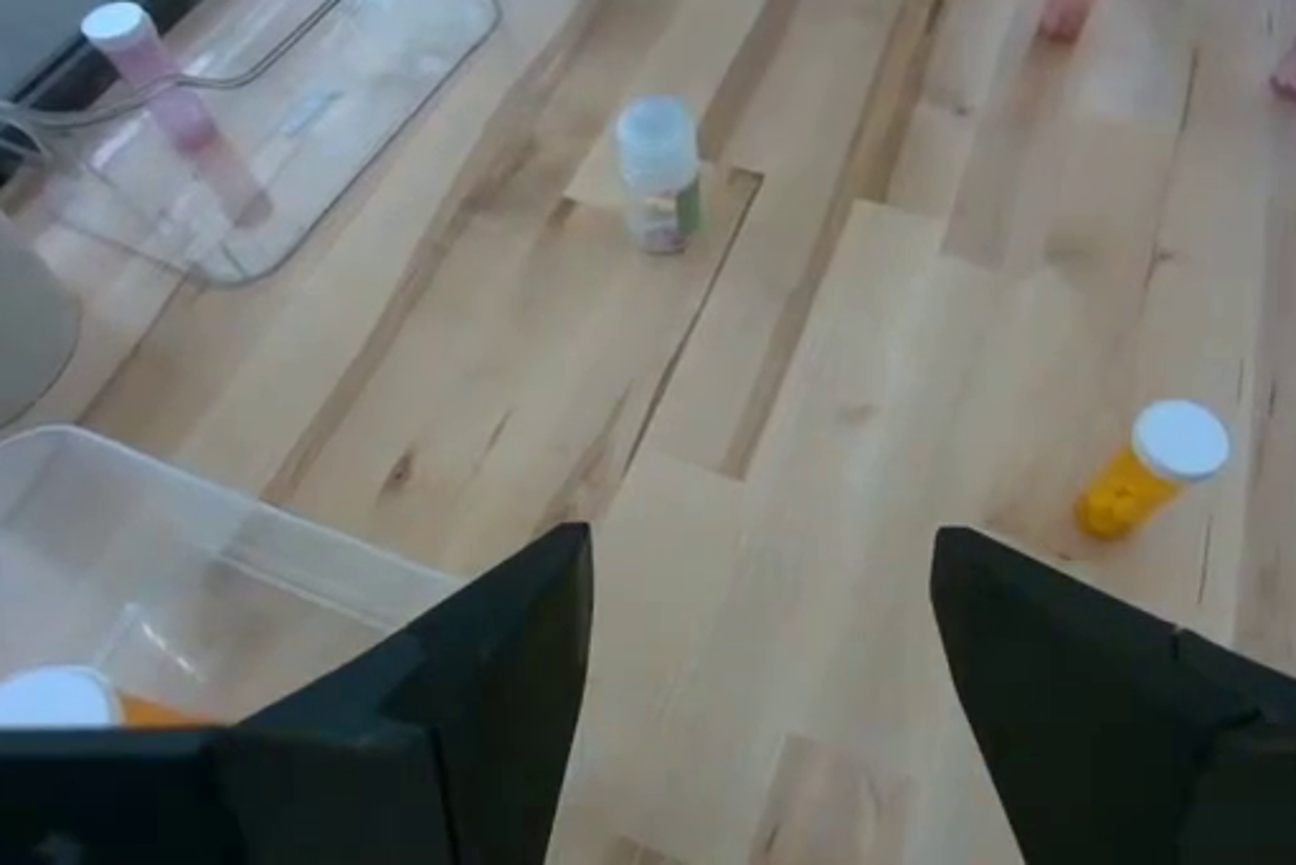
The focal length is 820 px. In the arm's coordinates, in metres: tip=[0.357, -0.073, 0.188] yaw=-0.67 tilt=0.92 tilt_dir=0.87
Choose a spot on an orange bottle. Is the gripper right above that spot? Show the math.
Orange bottle: pixel (1142, 470)
Spot straight below the gripper: (710, 781)
Offset right in the picture ≈ 0.135 m
Offset up in the picture ≈ 0.081 m
Picture right, in the arm's axes = (cos(yaw), sin(yaw)) = (cos(-0.67), sin(-0.67)) = (0.784, -0.621)
Picture up, in the arm's axes = (-sin(yaw), cos(yaw)) = (0.621, 0.784)
Move = offset right × picture right + offset up × picture up = 0.135 × (0.784, -0.621) + 0.081 × (0.621, 0.784) = (0.156, -0.020) m
New position = tip + move = (0.357, -0.073) + (0.156, -0.020) = (0.513, -0.093) m
Length of the move = √(0.156² + (-0.020)²) = 0.157 m
Lined up (within 0.02 m)? 0.157 ≥ 0.02, so no
